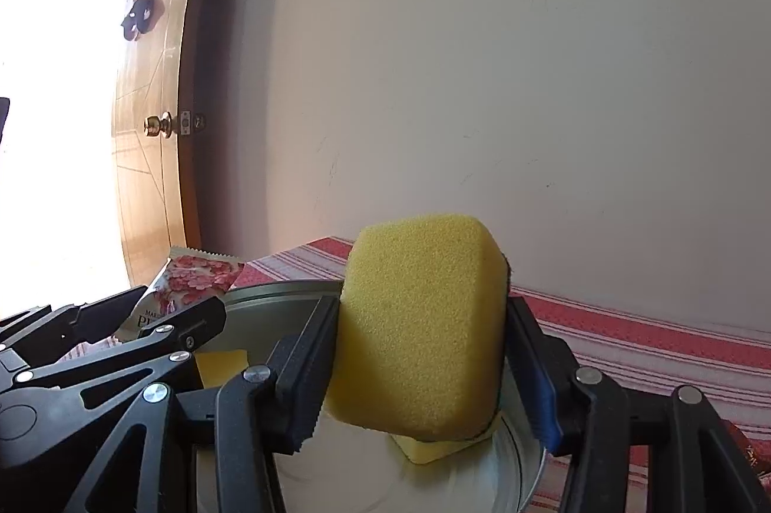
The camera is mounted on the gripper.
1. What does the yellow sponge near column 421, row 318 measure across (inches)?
1.9 in
